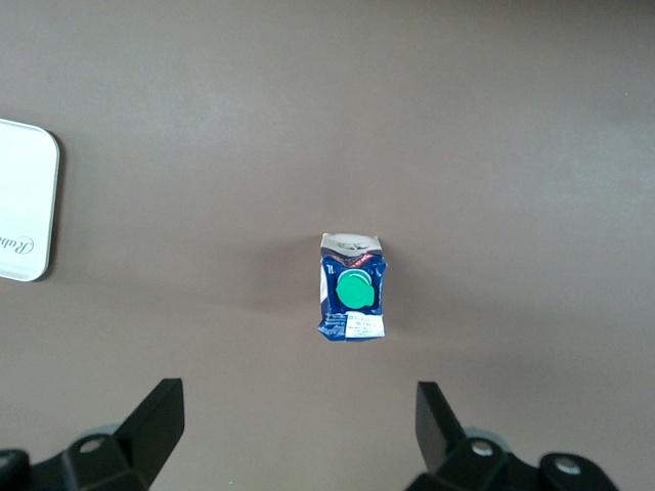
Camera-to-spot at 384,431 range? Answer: 23.0 in
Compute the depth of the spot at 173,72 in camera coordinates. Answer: 20.5 in
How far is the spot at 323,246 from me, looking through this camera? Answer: 18.0 in
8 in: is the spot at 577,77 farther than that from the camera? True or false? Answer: true
